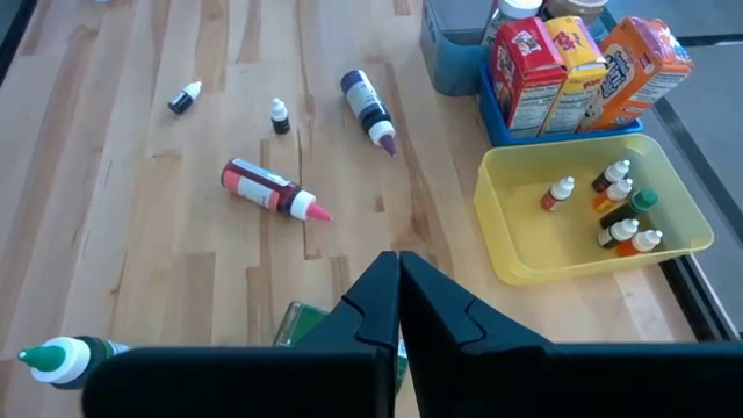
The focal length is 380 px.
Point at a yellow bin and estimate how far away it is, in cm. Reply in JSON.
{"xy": [523, 232], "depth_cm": 39.4}
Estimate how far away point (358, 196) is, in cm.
40.7
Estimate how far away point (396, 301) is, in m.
0.076
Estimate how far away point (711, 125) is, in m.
1.643
